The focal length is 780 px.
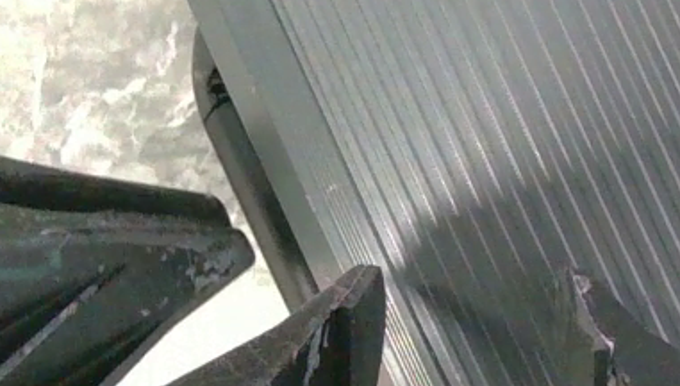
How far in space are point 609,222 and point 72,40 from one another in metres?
0.230

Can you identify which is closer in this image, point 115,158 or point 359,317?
point 359,317

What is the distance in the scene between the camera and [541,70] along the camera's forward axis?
5.73 inches

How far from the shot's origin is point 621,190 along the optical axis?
0.141 metres

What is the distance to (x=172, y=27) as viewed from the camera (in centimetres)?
29.1

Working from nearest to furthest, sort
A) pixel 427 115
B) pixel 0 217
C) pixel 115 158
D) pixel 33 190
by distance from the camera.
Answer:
1. pixel 427 115
2. pixel 0 217
3. pixel 33 190
4. pixel 115 158

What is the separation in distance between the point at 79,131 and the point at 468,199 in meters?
0.199

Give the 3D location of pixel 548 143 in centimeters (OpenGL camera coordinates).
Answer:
(4.1, 1.0, -14.6)

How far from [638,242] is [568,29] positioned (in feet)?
0.141

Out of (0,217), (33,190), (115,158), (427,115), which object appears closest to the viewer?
(427,115)

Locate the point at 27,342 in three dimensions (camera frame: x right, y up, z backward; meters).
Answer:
(-0.066, -0.033, -0.186)

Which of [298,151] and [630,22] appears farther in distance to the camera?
[298,151]

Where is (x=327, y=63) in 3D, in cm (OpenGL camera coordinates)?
(-0.2, 2.7, -16.3)

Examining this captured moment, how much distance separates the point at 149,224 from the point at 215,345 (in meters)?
0.110

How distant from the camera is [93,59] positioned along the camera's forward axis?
0.306 meters

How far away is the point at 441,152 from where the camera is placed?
0.509ft

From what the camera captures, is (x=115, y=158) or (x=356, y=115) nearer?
(x=356, y=115)

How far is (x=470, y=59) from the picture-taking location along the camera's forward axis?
151 millimetres

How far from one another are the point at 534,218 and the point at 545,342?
0.025 meters

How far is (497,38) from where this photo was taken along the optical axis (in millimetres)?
148

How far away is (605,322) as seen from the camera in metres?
0.106

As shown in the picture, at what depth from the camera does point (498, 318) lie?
15.4 cm
